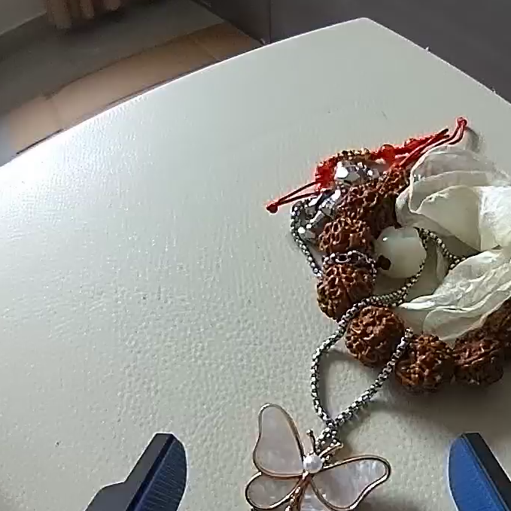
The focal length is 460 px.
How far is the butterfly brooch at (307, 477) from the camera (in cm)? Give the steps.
True span ≈ 3.5 cm
Edges: (253, 450), (359, 504)
Span in the image = √((359 - 253)² + (504 - 450)²) = 119 px
Depth = focal length · true span / span in the image = 460 · 3.5 / 119 = 13.5 cm
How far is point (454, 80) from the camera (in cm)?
23.0
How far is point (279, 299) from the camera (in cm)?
16.0
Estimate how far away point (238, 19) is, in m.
1.083
